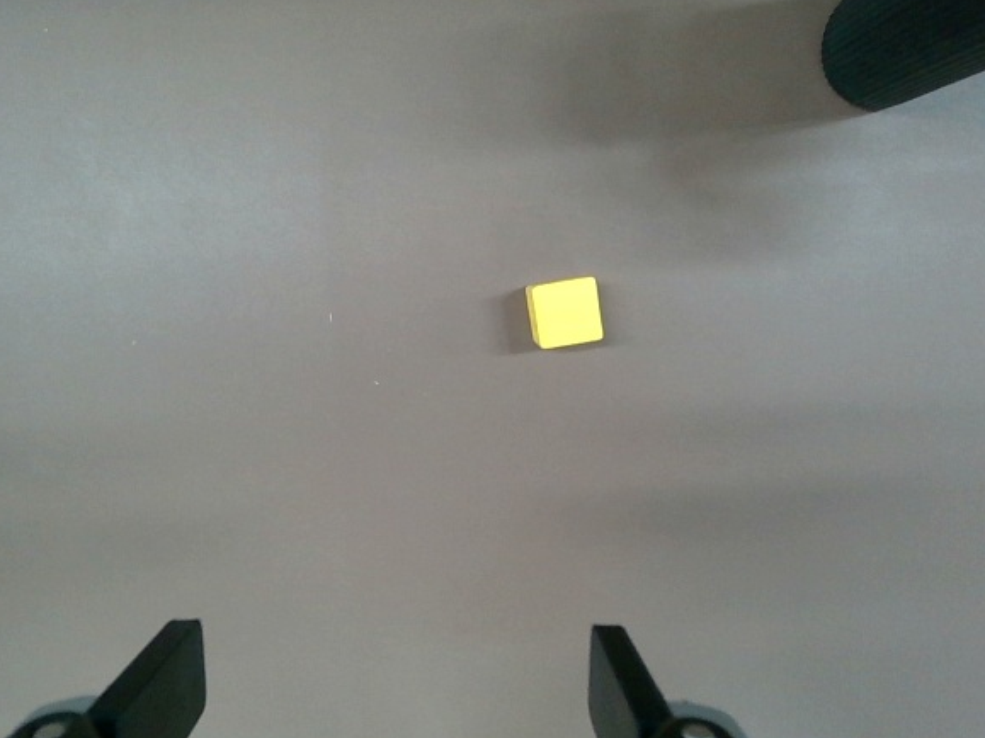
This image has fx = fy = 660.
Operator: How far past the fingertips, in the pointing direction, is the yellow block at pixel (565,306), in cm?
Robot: 35.7 cm along the approach axis.
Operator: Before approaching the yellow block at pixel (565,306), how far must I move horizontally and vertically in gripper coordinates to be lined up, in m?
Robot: Move the gripper 0.106 m right and 0.093 m up.
